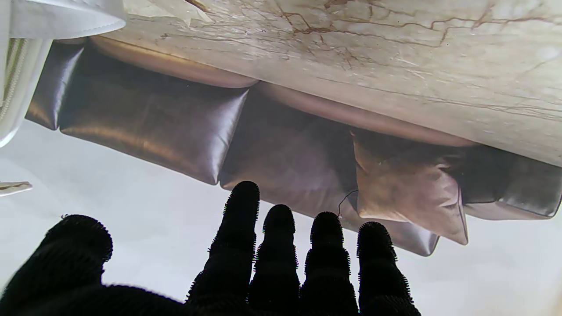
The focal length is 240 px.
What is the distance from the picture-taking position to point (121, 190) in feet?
1.624

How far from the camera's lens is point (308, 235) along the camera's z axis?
0.445 m

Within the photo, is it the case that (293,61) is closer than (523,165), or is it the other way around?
(293,61)

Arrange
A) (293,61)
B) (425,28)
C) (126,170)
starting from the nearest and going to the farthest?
(425,28)
(293,61)
(126,170)

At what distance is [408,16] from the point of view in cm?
10.6

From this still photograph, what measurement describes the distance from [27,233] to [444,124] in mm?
844

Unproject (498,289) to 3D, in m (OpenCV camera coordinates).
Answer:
(0.383, 0.211, 0.404)

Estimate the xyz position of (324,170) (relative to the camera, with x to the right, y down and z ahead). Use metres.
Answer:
(0.091, 0.008, 0.444)

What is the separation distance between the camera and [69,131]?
516 mm

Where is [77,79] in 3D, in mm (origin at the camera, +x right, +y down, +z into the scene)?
(-430, -191, 518)

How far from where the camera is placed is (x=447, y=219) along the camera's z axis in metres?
0.414

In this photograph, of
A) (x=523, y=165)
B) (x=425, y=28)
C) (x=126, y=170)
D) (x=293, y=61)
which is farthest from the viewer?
(x=126, y=170)

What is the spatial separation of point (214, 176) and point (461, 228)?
17.84 inches

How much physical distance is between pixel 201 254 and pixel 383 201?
35.7 cm

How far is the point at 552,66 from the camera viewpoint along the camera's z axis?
11.0cm

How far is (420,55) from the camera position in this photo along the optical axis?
0.138m

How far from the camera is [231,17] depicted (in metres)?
0.174

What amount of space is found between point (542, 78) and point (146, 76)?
22.52 inches

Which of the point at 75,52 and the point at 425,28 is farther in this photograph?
the point at 75,52

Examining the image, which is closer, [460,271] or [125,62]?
[460,271]

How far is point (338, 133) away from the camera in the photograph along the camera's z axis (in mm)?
442

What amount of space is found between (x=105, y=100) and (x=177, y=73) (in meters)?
0.169

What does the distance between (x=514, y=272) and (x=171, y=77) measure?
725mm
